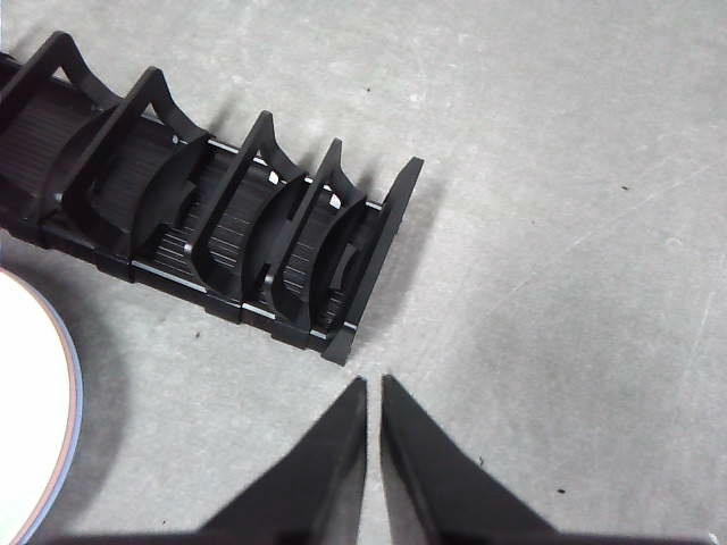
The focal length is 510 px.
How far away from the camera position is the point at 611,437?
1.106ft

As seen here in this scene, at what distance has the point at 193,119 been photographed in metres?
0.390

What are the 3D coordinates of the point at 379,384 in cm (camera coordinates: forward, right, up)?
(33.1, 0.5, -7.3)

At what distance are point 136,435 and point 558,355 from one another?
274mm

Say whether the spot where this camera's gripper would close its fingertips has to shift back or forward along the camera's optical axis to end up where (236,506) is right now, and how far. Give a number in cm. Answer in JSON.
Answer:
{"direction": "back", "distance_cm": 5.2}

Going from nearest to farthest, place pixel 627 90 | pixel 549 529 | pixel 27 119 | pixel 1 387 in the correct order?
1. pixel 549 529
2. pixel 1 387
3. pixel 27 119
4. pixel 627 90

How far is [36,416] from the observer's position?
289mm

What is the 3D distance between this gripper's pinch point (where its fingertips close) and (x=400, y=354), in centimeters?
21.9

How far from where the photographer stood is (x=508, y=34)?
47.3cm

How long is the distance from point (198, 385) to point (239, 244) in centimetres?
9.3

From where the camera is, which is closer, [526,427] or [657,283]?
[526,427]

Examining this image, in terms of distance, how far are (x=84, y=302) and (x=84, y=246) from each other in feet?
0.119

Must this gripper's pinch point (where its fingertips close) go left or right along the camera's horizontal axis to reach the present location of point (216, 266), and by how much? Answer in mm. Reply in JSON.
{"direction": "left", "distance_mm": 94}

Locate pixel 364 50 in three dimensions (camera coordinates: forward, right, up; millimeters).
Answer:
(441, -7, 190)

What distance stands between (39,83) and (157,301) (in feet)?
0.475

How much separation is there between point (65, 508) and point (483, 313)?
27.7 centimetres

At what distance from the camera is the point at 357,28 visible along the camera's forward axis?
0.451 m

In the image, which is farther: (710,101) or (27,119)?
(710,101)

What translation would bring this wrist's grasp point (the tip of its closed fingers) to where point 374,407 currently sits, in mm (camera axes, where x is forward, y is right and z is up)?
(201, 0, -57)

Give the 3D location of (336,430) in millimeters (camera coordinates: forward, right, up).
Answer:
(93, -6, -29)

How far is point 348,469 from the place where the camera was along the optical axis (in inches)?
3.41

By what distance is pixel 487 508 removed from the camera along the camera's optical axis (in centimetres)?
7.0

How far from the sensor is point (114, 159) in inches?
13.45

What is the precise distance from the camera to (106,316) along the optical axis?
32.4 centimetres

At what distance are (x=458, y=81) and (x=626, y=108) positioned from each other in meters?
0.153

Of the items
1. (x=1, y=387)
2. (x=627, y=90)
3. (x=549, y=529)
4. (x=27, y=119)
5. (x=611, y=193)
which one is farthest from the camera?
(x=627, y=90)

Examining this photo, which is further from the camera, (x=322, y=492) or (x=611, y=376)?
(x=611, y=376)
